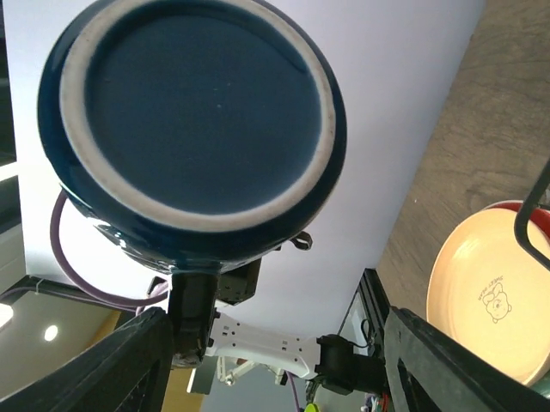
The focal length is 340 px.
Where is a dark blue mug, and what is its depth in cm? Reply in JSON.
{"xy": [192, 115], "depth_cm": 8.6}
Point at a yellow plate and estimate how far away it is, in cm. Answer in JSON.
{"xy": [490, 289], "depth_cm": 38.3}
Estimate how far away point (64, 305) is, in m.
3.23
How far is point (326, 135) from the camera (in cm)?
9.3
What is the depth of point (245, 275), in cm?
33.4
